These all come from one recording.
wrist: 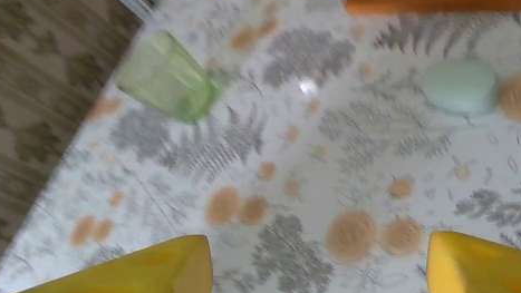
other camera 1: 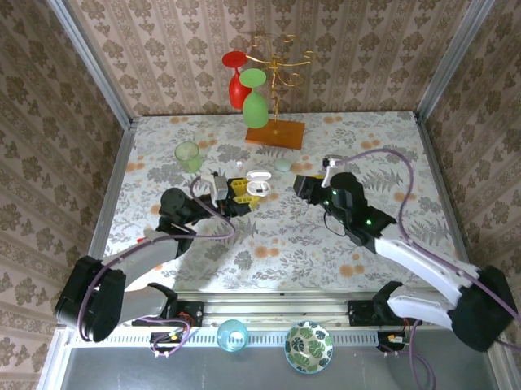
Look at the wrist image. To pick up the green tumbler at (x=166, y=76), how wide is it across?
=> roughly 7.2 centimetres
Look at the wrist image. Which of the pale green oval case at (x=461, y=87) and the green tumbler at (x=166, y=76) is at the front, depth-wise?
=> Closer: the pale green oval case
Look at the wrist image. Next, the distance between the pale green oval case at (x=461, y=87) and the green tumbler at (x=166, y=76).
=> About 30.1 centimetres.
